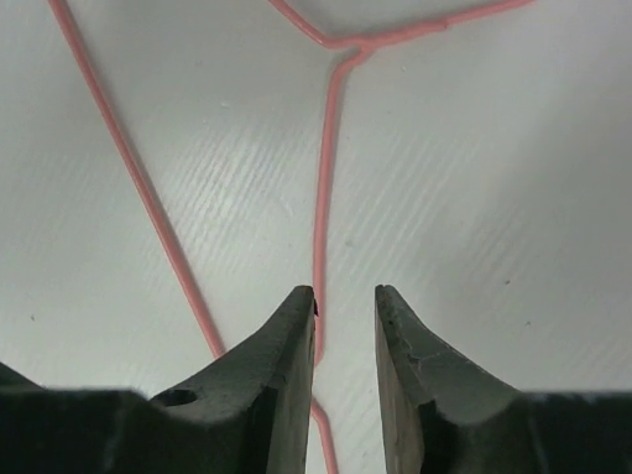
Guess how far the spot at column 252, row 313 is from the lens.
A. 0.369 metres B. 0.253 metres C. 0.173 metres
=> B
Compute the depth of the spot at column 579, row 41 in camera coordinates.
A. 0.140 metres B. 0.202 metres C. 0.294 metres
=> B
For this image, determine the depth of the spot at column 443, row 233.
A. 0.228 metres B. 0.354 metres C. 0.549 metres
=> A
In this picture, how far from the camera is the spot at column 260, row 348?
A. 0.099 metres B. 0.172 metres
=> A
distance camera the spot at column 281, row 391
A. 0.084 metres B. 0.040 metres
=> A
